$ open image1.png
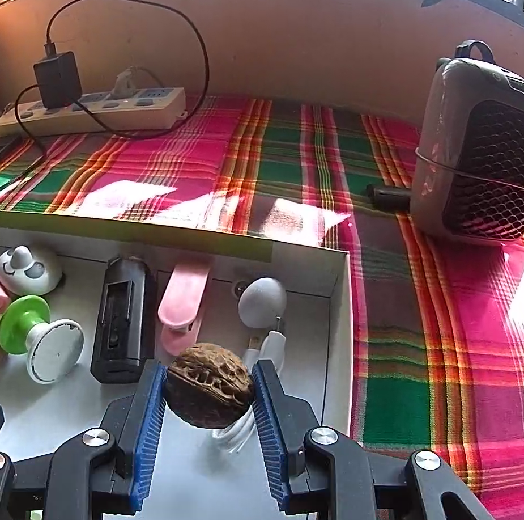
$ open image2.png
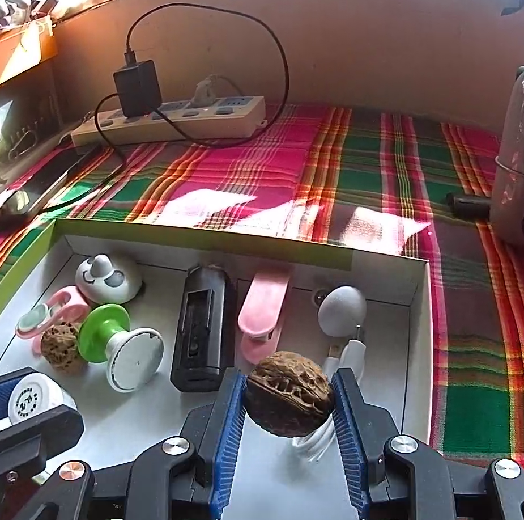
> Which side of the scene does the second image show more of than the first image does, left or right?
Left
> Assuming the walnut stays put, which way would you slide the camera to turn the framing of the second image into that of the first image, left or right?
Right
